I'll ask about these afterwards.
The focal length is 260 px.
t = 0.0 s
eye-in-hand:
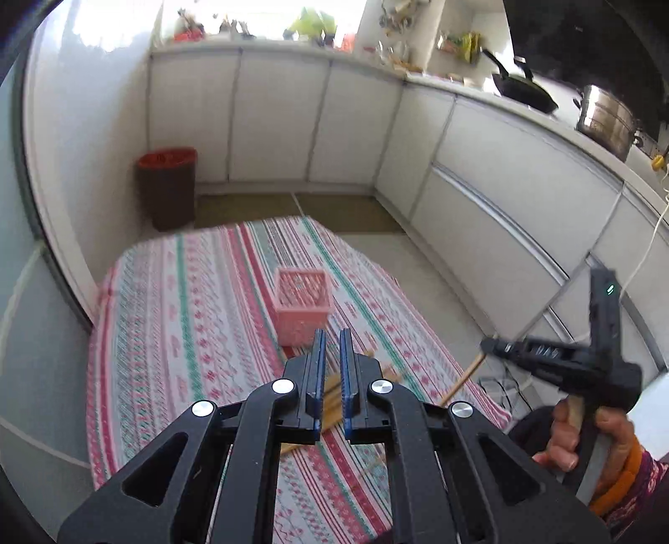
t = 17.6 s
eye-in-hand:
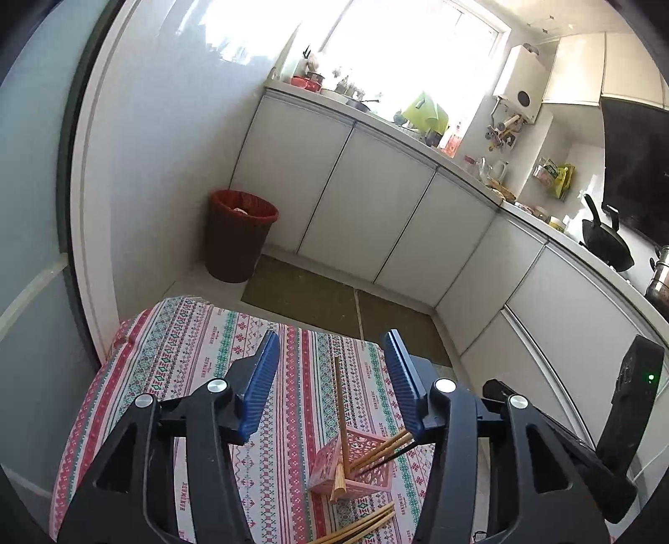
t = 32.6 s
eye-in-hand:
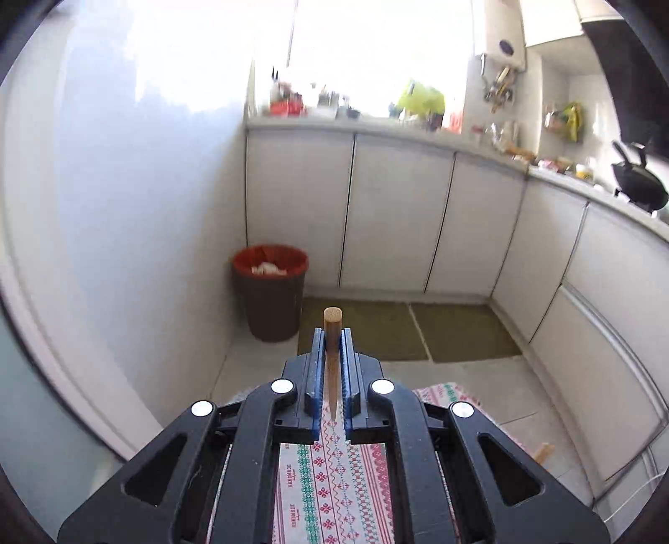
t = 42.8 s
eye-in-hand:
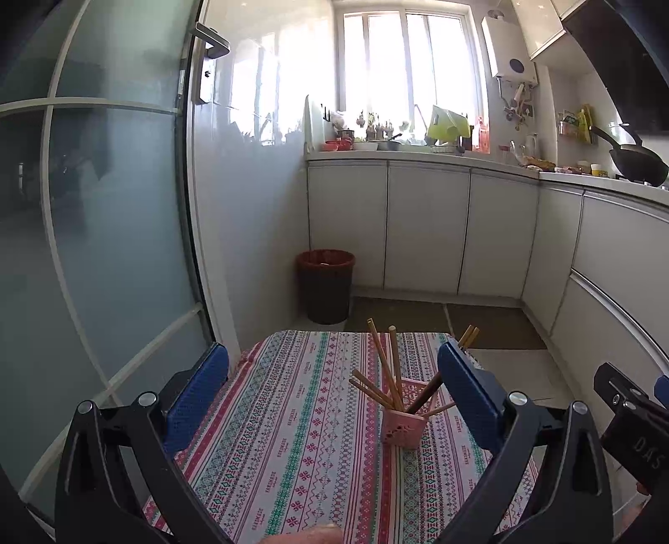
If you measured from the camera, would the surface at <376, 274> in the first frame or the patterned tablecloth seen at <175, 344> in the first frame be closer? the patterned tablecloth seen at <175, 344> in the first frame
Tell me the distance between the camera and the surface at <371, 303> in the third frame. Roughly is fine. That's 1198 mm.
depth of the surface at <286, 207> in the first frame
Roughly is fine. Looks like 1211 mm.
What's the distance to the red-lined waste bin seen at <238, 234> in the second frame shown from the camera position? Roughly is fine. 847 mm or so.
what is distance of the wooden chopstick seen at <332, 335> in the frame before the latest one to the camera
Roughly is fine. Somewhere near 110 mm.
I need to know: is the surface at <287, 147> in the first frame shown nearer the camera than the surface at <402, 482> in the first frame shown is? No.
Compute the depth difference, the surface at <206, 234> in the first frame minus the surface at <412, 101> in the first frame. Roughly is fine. Estimated -478 mm.
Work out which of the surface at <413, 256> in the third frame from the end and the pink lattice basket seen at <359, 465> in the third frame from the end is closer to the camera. Pretty sure it's the pink lattice basket seen at <359, 465> in the third frame from the end.
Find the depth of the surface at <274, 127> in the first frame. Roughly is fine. Roughly 1023 mm.
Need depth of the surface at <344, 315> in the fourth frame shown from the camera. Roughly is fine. Roughly 1229 mm.
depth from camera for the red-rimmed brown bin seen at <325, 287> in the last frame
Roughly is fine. About 1123 mm.
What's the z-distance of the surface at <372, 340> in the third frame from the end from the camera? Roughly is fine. 1043 mm from the camera.
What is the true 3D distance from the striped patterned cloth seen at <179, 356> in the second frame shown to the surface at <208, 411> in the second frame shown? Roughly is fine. Just about 367 mm.
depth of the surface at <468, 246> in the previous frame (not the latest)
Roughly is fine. It's roughly 1055 mm from the lens.
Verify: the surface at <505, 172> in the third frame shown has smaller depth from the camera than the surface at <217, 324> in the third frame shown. No.
